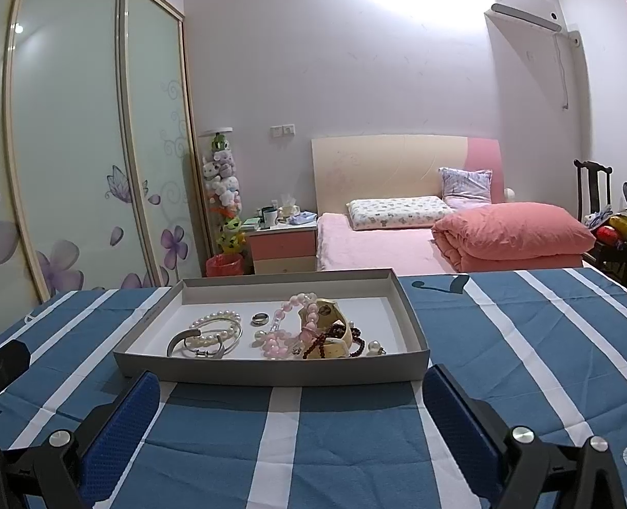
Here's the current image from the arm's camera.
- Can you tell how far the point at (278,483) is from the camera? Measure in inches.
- 7.0 inches
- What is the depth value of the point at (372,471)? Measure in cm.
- 18.2 centimetres
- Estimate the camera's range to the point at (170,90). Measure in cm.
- 182.7 centimetres
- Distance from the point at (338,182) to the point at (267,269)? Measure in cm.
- 79.5 centimetres
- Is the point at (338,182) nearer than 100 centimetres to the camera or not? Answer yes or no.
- no
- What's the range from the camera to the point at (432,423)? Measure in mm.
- 218 millimetres
